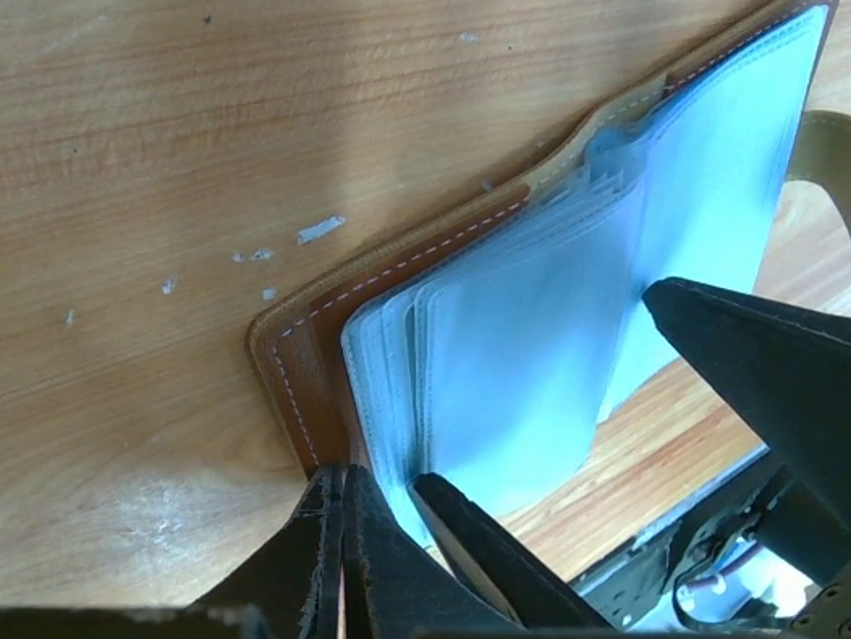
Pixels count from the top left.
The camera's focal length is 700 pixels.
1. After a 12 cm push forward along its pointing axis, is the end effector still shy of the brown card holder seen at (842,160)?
Nope
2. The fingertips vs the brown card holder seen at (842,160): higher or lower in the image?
Lower
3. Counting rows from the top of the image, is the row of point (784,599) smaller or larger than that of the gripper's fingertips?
Larger
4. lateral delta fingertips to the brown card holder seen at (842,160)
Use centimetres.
right by 12.8
